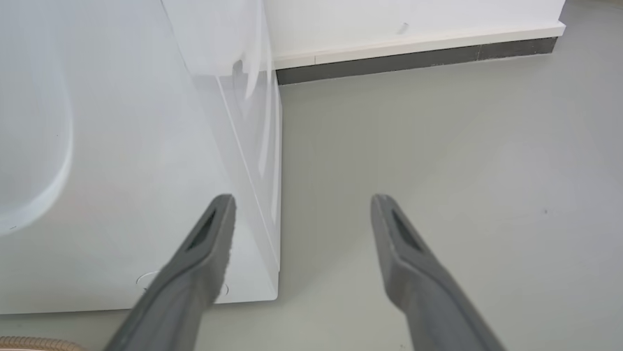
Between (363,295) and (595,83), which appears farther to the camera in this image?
(595,83)

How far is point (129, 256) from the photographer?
0.36 m

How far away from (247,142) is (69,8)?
20.7 cm

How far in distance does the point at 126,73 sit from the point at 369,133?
0.57 m

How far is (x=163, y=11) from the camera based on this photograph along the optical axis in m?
0.18

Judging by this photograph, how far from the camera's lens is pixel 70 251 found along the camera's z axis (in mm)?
351

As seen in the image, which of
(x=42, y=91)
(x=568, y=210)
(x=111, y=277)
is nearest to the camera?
(x=42, y=91)

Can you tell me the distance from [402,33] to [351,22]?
12.1 cm

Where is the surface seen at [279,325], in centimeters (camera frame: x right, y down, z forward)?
(-4.6, 21.1, 47.6)

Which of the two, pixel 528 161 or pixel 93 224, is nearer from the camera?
pixel 93 224

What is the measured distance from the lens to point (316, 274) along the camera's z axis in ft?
1.72

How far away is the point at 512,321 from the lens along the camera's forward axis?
456mm

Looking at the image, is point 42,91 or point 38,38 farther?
point 42,91

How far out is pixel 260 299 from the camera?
46.7 cm

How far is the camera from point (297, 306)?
1.616 feet

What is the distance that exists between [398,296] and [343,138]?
656 millimetres

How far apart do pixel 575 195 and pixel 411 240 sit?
0.64 m

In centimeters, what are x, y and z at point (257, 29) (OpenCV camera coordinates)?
(-8.7, -23.1, 54.7)

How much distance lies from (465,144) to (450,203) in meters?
0.15

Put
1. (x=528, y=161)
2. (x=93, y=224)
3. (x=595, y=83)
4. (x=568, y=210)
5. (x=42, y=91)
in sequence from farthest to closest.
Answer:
(x=595, y=83), (x=528, y=161), (x=568, y=210), (x=93, y=224), (x=42, y=91)

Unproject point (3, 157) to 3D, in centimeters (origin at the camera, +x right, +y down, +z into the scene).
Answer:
(-26.3, -1.6, 27.6)

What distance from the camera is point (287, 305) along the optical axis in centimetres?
49.5

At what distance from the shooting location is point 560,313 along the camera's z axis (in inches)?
17.97
